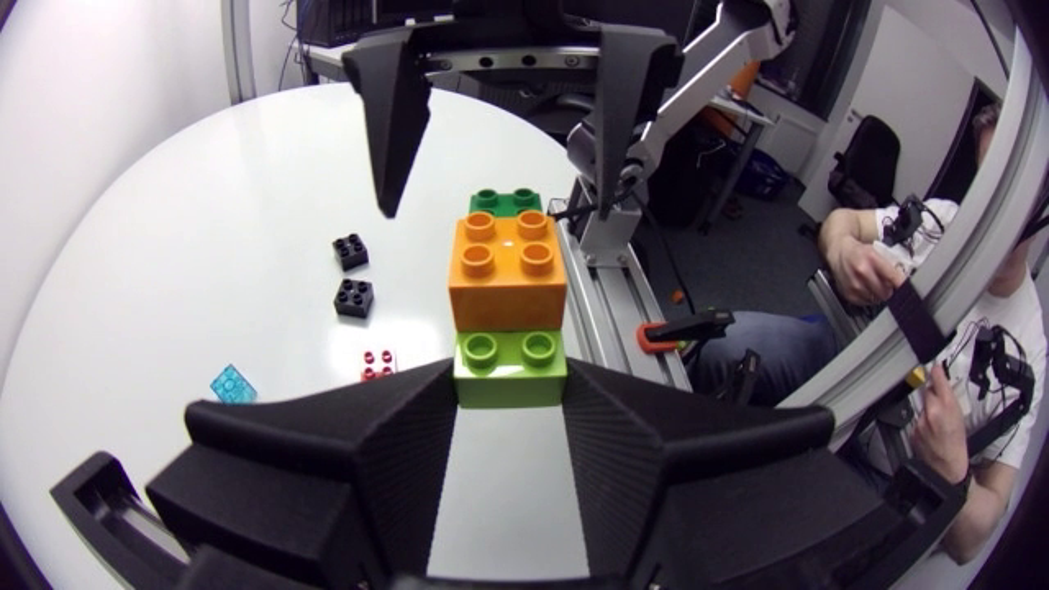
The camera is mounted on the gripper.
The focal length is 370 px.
For the log: distance between the green brick at 512,369 and the orange two-by-four brick at 508,287?
24 mm
The orange two-by-four brick at 508,287 width?
33 mm
